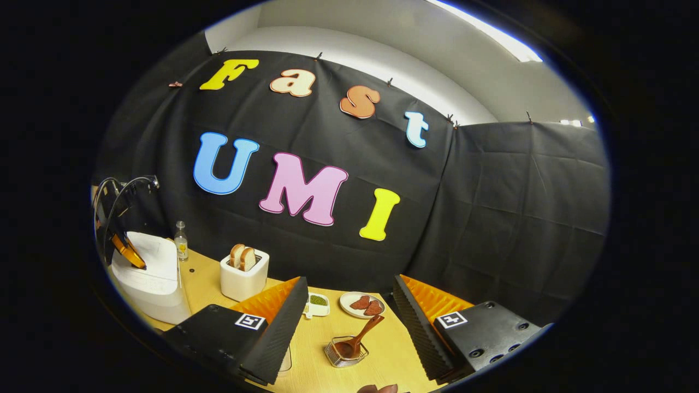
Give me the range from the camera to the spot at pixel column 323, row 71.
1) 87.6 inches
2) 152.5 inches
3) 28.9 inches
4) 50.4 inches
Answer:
3) 28.9 inches
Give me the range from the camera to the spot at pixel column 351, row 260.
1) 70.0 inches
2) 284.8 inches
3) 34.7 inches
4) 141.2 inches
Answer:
3) 34.7 inches
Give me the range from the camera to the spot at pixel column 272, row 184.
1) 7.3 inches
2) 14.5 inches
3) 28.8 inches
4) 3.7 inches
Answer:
3) 28.8 inches
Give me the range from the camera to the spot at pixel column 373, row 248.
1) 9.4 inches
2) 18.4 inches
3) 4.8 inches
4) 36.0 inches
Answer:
4) 36.0 inches
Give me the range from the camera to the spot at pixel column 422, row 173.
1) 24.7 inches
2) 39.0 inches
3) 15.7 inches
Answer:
2) 39.0 inches
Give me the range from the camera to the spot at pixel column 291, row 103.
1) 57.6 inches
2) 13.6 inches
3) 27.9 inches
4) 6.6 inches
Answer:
3) 27.9 inches
